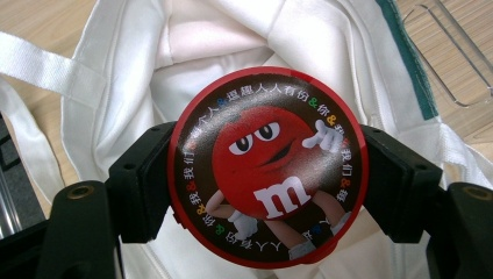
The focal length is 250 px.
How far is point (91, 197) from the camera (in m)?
0.062
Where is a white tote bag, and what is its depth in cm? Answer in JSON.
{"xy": [158, 47], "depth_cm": 21.9}
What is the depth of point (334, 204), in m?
0.072
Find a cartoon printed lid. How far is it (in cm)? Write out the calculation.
Pixel: (268, 157)
Edge pixels: (169, 167), (368, 167)
Span in the image = 368 - 169 = 199 px
True span: about 5.9 cm
Distance = focal length * true span / span in the image = 250 * 5.9 / 199 = 7.4 cm
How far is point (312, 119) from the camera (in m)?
0.072
